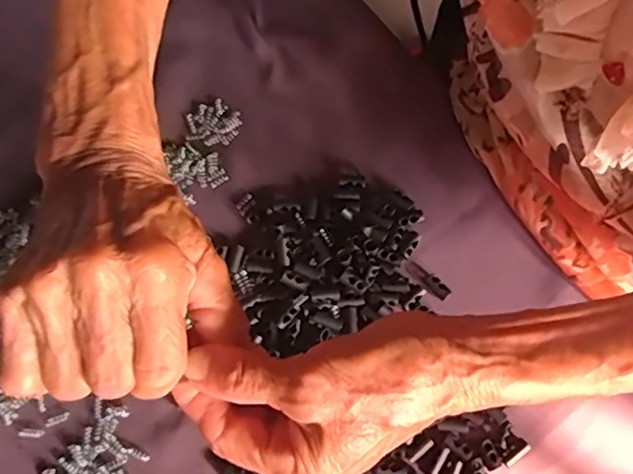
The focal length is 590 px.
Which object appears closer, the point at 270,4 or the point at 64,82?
the point at 64,82

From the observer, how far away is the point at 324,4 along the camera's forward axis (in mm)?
446

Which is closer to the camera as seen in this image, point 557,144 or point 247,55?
point 557,144

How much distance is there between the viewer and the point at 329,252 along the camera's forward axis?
375 mm

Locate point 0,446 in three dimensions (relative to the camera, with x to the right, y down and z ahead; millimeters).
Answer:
(-190, 127, 360)

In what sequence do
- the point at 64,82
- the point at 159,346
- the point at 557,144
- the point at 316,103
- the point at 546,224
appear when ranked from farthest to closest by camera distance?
the point at 316,103 → the point at 546,224 → the point at 557,144 → the point at 64,82 → the point at 159,346

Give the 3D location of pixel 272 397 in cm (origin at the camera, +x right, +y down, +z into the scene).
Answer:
(-1.6, 6.1, 22.0)

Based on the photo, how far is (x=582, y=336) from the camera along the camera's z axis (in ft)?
0.794

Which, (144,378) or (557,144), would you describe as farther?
(557,144)

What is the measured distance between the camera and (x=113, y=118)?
0.262m

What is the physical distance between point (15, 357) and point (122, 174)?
8.2cm

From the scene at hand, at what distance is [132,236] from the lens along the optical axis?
22.1 cm

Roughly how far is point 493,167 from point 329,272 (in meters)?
0.128

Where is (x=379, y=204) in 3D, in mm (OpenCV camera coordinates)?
(42, -22, 391)

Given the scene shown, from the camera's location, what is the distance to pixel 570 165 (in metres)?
0.305

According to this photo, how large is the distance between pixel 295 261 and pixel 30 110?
0.242 meters

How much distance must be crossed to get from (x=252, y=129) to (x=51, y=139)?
17.4 centimetres

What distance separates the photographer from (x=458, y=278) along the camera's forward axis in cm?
37.7

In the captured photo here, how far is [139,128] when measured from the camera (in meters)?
0.266

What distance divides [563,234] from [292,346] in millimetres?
184

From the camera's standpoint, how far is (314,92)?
425mm

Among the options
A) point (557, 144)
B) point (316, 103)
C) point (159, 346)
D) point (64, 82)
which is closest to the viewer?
point (159, 346)

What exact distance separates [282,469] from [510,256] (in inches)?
8.78
